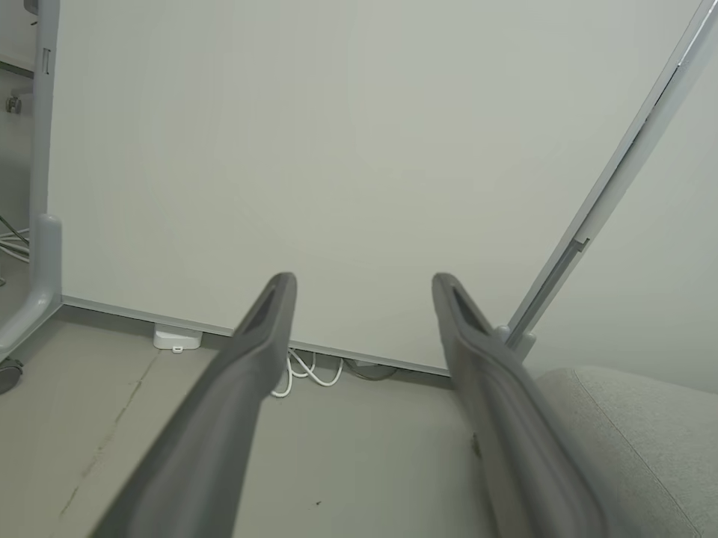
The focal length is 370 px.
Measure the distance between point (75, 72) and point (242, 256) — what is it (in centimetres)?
38.5

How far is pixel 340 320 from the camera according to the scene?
0.816 m

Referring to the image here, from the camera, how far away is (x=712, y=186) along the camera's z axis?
736 millimetres

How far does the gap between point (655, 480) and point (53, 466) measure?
81.4 centimetres

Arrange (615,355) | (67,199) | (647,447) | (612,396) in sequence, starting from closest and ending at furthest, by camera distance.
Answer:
(647,447) < (612,396) < (67,199) < (615,355)

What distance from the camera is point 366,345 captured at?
2.822 feet

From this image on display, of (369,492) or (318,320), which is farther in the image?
(318,320)

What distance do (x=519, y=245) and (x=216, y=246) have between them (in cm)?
61.9

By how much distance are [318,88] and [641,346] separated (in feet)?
3.456

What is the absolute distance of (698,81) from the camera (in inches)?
24.56

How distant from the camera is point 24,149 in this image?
4.570 ft

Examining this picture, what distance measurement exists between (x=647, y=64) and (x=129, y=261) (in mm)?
1028

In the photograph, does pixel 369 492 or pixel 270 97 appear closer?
pixel 270 97

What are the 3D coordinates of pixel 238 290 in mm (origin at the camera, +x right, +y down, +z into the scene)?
(-244, 43, 755)

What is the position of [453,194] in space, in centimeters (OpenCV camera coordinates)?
(18.5, -14.5, 69.8)

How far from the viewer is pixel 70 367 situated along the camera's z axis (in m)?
0.683

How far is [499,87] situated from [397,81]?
18.2 centimetres

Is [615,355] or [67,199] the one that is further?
[615,355]

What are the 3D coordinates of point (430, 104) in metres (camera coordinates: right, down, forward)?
(0.124, -0.285, 0.615)

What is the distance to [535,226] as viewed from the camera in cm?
75.0

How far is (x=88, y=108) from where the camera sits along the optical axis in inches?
22.54

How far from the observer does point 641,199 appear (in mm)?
737

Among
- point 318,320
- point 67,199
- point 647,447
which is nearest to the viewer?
point 647,447
